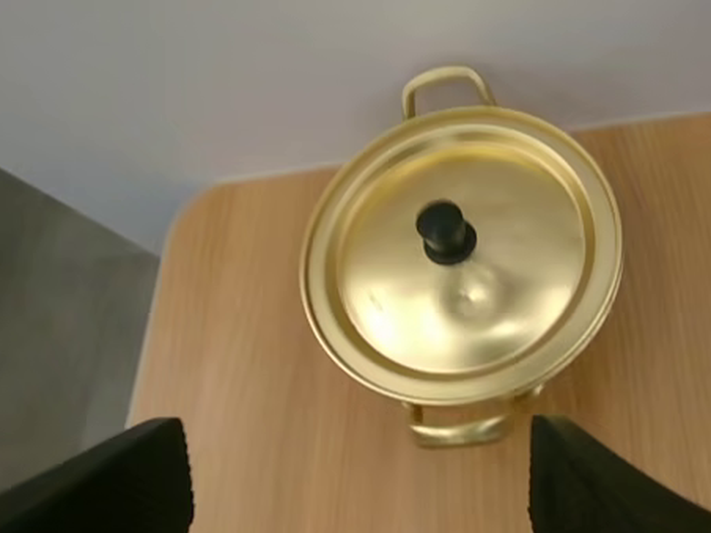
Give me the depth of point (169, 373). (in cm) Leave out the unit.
45.5

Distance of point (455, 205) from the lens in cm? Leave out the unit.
29.9

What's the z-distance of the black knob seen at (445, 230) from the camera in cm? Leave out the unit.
29.3

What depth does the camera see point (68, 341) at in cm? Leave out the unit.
161.4

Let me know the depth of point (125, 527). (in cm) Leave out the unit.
9.7

